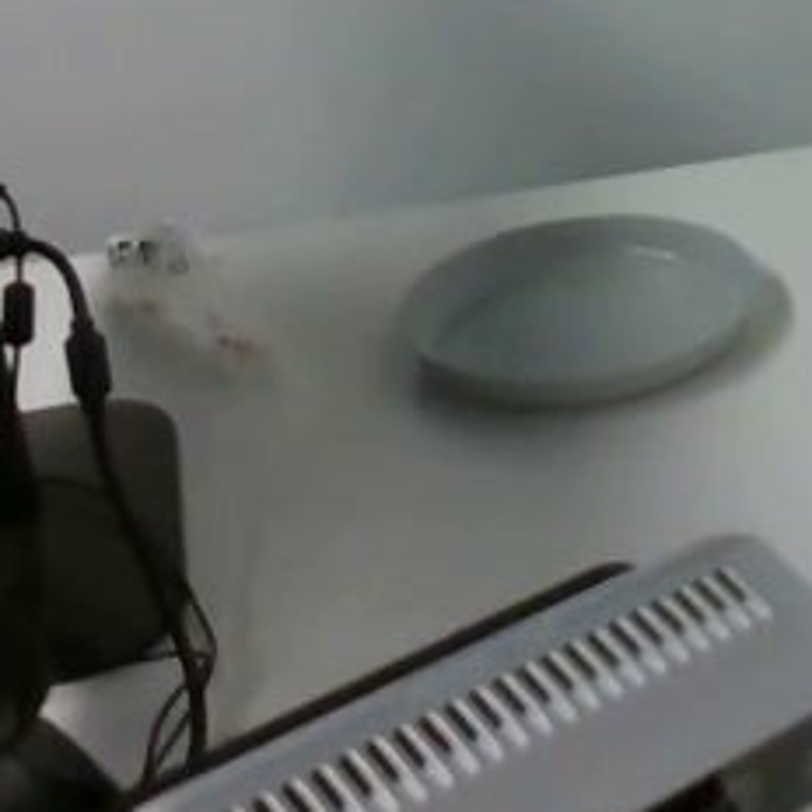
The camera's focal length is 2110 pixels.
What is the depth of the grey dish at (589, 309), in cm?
93.6
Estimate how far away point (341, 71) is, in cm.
120.4
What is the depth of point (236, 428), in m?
0.899
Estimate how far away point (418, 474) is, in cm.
83.9
